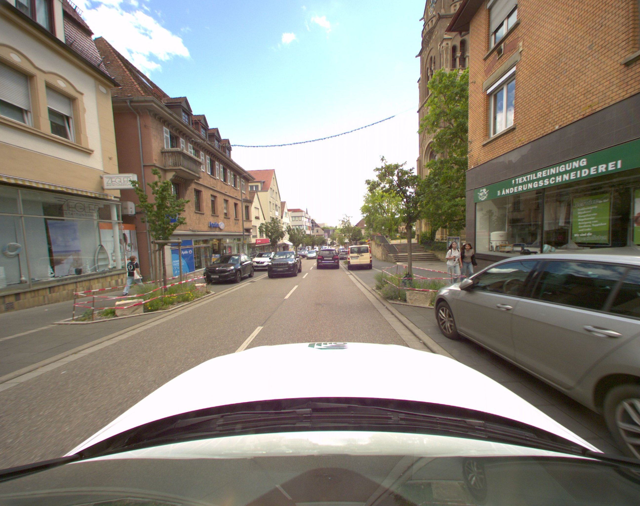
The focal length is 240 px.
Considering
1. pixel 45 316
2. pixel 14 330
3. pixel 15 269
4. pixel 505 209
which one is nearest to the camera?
pixel 14 330

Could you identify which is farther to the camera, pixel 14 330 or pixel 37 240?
pixel 37 240

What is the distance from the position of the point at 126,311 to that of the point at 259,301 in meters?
3.48

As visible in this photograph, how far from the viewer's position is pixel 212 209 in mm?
19892

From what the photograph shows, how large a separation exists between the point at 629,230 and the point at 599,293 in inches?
236

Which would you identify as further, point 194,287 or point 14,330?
point 194,287

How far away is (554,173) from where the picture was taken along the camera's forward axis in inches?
256

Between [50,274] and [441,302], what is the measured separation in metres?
12.3

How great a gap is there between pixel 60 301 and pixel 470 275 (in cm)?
1231

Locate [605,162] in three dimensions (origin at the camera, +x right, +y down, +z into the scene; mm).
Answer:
(6264, -1952, 5348)

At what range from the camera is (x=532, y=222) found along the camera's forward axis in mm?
8731

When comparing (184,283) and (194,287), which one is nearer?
(184,283)

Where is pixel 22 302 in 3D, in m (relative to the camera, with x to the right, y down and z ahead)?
(-9.13, 1.51, 7.24)

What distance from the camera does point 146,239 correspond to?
13.2 m

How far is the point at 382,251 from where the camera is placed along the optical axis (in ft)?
90.8

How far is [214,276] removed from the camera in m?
12.1

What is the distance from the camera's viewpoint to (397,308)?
622cm

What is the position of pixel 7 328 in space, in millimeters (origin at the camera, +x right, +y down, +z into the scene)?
(-7088, 1709, 5359)

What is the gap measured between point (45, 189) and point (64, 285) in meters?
3.24

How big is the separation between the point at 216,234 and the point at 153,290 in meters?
13.2

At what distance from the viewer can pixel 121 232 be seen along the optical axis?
35.7 feet

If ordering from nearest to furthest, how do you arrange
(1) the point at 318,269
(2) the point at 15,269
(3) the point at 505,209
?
(2) the point at 15,269 → (3) the point at 505,209 → (1) the point at 318,269

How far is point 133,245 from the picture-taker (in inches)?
506
